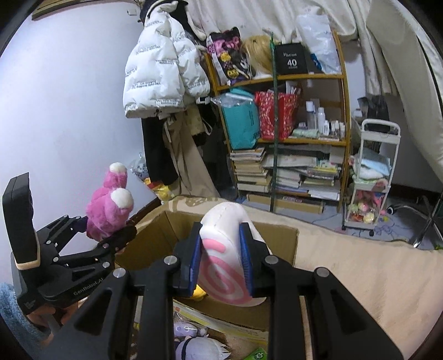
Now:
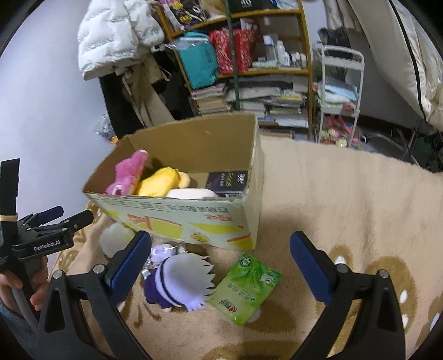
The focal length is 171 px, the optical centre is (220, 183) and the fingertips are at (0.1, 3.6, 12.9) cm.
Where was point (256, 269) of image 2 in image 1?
out of view
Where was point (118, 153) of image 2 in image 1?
[152, 227]
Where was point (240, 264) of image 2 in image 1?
[254, 357]
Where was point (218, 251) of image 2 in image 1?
[236, 339]
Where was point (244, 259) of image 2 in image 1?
[258, 353]
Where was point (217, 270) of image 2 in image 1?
[232, 356]
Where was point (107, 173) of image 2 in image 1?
[139, 251]
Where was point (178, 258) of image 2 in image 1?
[200, 342]
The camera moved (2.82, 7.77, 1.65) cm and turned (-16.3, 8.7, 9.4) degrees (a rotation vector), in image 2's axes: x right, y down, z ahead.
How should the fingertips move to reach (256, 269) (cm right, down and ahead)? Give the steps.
Same point in image 1: out of view, so can't triangulate
Estimated depth ≈ 16.7 cm
Right of the camera ≈ 3.9 cm
Down from the camera ≈ 9.3 cm
Offset = (right, down, depth) - fingertips = (3.9, 9.3, 16.7) - (0.1, 3.6, 12.9) = (3.8, 5.7, 3.8) cm
Between the fingers? no
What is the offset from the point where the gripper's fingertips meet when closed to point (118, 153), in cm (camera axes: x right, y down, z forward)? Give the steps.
Same point in image 1: (152, 227)
Lens distortion: too large to triangulate
Estimated depth ≈ 26.8 cm
Right of the camera ≈ -18.7 cm
Down from the camera ≈ -5.5 cm
Offset = (right, down, depth) - fingertips = (-18.7, -5.5, 26.8) - (0.1, 3.6, 12.9) = (-18.8, -9.1, 13.9) cm
Between the fingers? no
